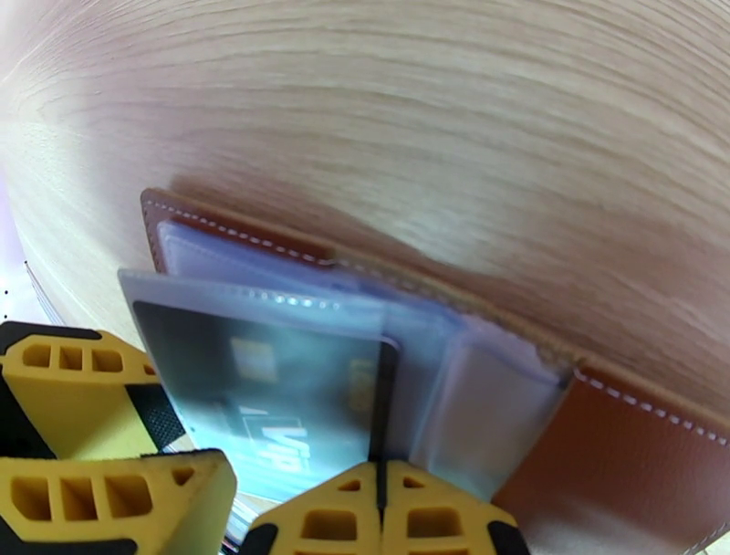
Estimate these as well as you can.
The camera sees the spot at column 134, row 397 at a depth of 86 mm.
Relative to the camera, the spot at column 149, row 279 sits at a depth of 61 mm.
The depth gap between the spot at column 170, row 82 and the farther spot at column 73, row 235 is 83 mm.
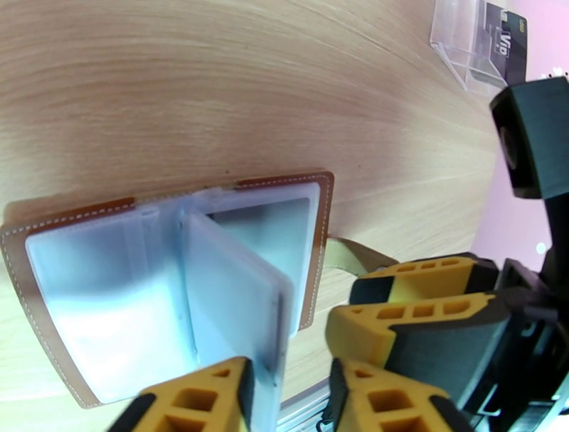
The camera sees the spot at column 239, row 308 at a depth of 87 mm.
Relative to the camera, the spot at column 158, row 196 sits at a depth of 105 mm.
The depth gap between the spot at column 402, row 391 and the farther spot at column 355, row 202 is 117 mm.
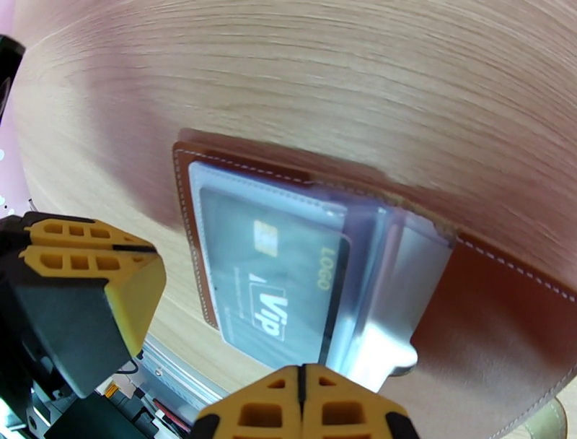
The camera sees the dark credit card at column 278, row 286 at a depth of 103 mm.
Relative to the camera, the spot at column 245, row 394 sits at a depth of 71 mm.
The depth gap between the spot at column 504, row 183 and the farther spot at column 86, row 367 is 22 mm.
